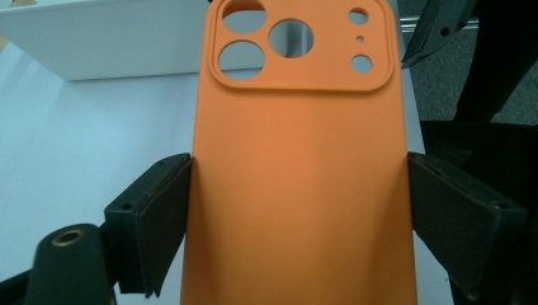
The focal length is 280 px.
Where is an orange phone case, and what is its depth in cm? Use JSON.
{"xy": [300, 239], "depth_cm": 8.1}
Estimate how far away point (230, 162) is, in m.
0.09
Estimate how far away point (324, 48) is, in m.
0.09
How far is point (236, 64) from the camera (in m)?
0.27
